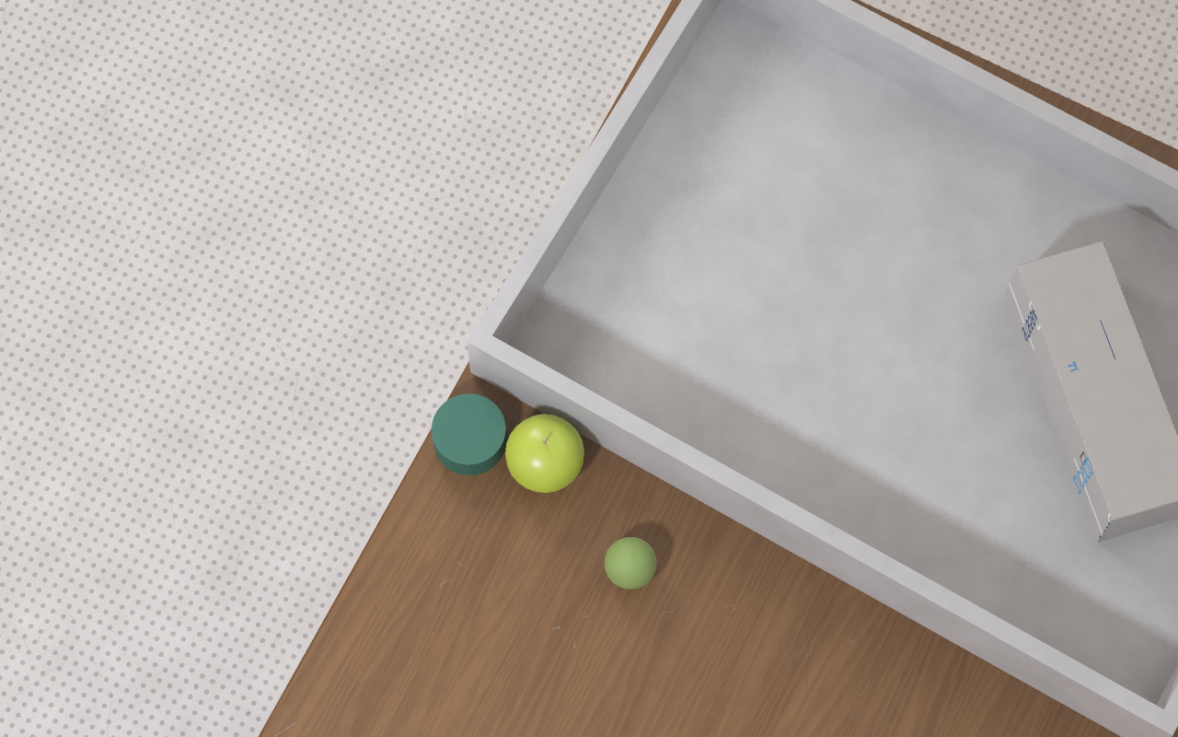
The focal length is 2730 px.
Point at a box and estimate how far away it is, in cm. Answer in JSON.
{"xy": [1098, 389], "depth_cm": 208.0}
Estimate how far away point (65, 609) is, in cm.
278.1
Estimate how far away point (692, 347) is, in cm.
215.9
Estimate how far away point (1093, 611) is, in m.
2.095
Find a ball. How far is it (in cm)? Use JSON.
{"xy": [630, 563], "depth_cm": 206.6}
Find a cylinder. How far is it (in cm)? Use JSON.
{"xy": [468, 434], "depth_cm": 210.7}
